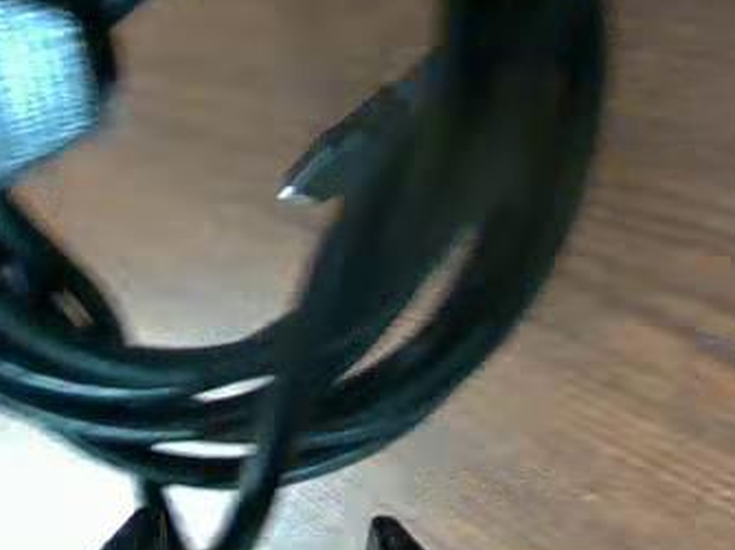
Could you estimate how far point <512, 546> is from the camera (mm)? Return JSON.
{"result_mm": 179}
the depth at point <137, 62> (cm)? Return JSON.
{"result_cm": 26.5}
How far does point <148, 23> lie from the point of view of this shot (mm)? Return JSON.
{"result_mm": 264}
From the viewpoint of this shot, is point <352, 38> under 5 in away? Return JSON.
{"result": false}
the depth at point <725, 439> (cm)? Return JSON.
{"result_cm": 15.9}
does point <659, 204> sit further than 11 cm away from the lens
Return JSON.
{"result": true}
